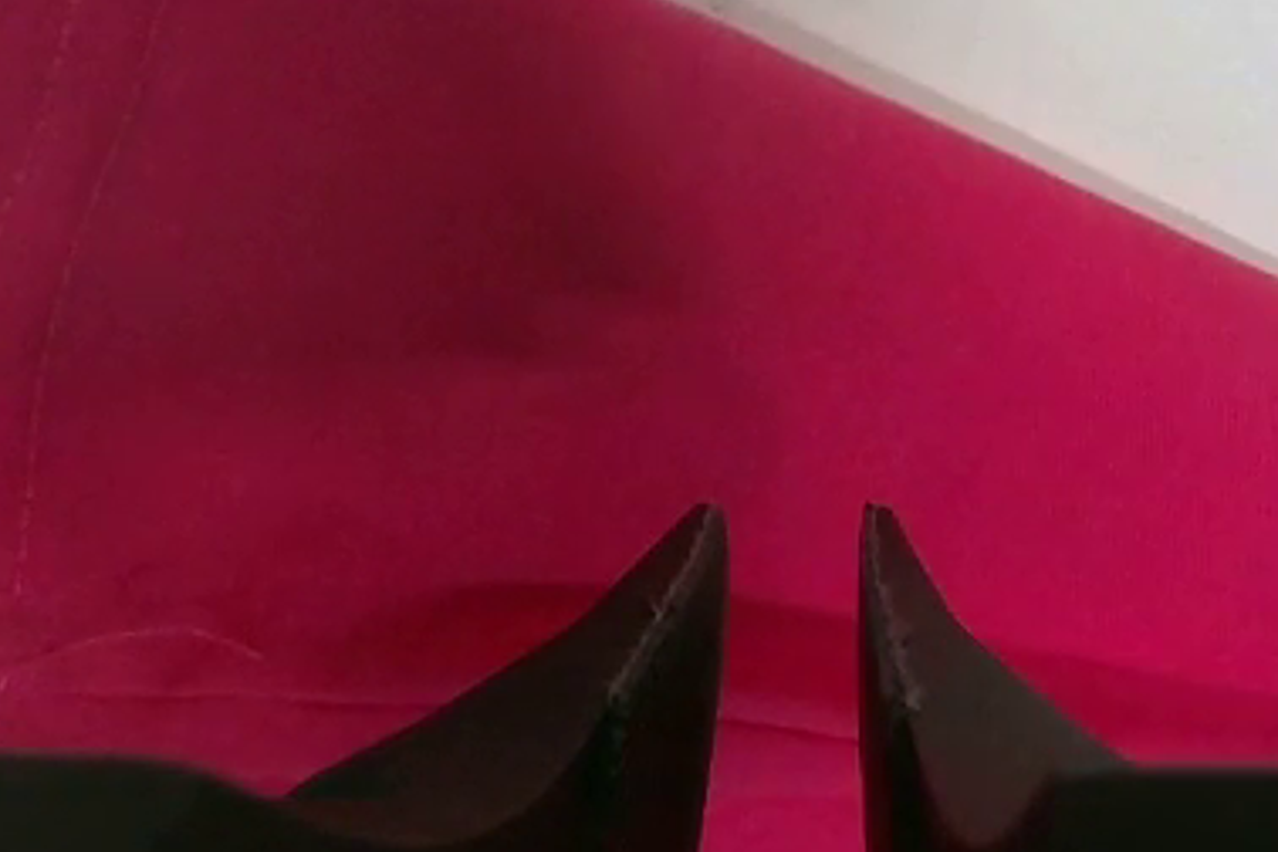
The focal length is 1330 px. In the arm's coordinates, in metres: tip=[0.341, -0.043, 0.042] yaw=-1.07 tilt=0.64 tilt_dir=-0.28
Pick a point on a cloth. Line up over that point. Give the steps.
Cloth: at (434, 234)
Where the gripper would land: (691, 427)
Gap right in the image ≈ -0.029 m
Gap up in the image ≈ 0.031 m
Image right, in the arm's axes = (cos(yaw), sin(yaw)) = (cos(-1.07), sin(-1.07)) = (0.480, -0.877)
Image up, in the arm's axes = (-sin(yaw), cos(yaw)) = (0.877, 0.480)
Move = gap right · image right + gap up · image up = -0.029 · (0.480, -0.877) + 0.031 · (0.877, 0.480) = (0.013, 0.040) m
New position = tip + move = (0.341, -0.043) + (0.013, 0.040) = (0.354, -0.003) m
Distance to move = √(0.013² + 0.040²) = 0.042 m
Lined up to begin with (within 0.02 m)? 0.042 ≥ 0.02, so no
